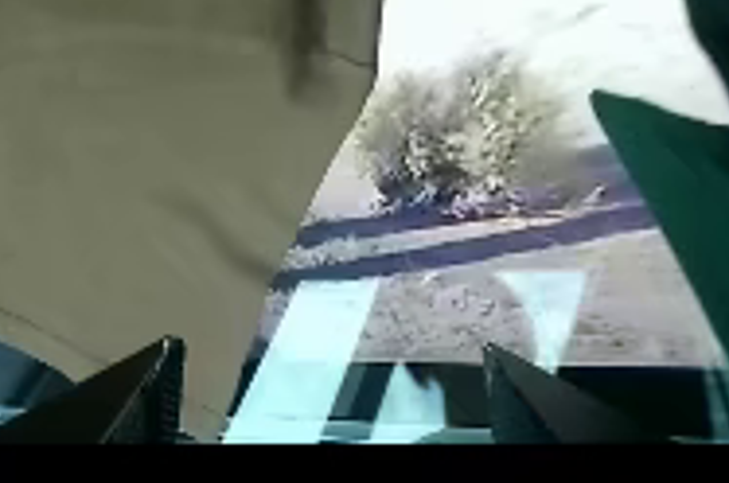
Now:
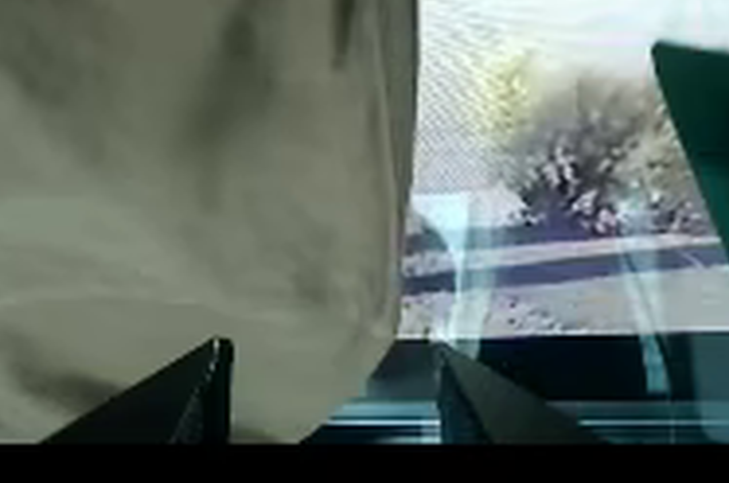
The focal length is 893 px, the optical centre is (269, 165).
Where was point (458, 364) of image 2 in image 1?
on the gripper
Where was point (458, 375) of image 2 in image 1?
on the gripper
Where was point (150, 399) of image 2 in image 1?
on the gripper
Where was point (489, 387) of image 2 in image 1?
on the gripper
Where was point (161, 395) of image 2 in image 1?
on the gripper
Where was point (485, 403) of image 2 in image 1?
on the gripper
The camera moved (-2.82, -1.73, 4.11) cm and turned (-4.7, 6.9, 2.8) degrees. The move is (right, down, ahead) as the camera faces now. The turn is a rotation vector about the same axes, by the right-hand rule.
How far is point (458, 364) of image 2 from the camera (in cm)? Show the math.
In image 1: it moves with the camera, so can't triangulate
Depth ~ 17.8 cm
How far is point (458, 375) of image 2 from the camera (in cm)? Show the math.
In image 1: it moves with the camera, so can't triangulate
Depth ~ 17.2 cm
